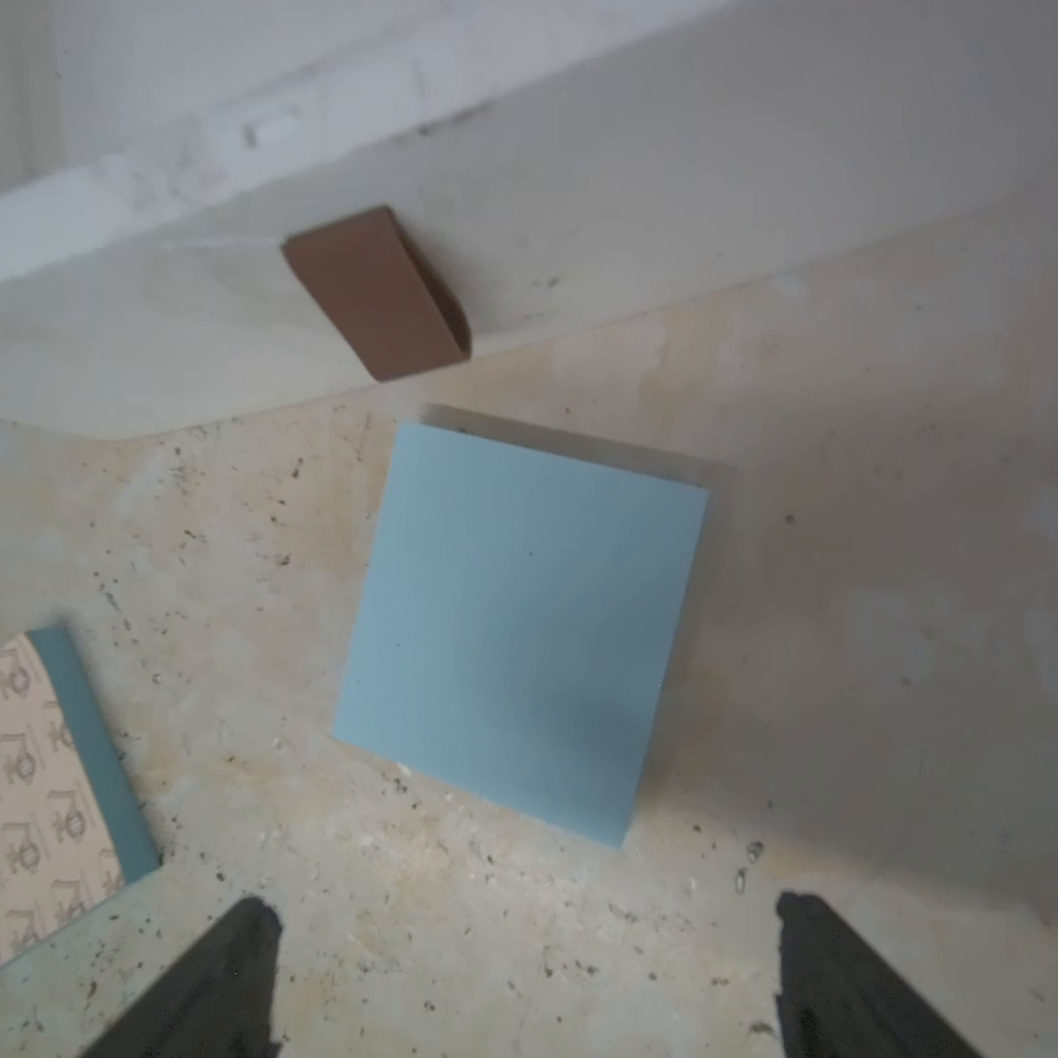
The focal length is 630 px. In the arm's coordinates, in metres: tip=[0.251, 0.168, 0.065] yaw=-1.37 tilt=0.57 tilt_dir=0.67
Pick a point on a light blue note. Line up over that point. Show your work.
Light blue note: pixel (535, 554)
Going straight down, the gripper lands at: (612, 800)
Offset right in the image ~ -0.018 m
Offset up in the image ~ 0.049 m
Image right, in the arm's axes = (cos(yaw), sin(yaw)) = (cos(-1.37), sin(-1.37)) = (0.199, -0.980)
Image up, in the arm's axes = (-sin(yaw), cos(yaw)) = (0.980, 0.199)
Move = offset right * image right + offset up * image up = -0.018 * (0.199, -0.980) + 0.049 * (0.980, 0.199) = (0.044, 0.027) m
New position = tip + move = (0.251, 0.168) + (0.044, 0.027) = (0.295, 0.195) m
Length of the move = sqrt(0.044**2 + 0.027**2) = 0.052 m
Lined up before the move (within 0.02 m)? 0.052 >= 0.02, so no
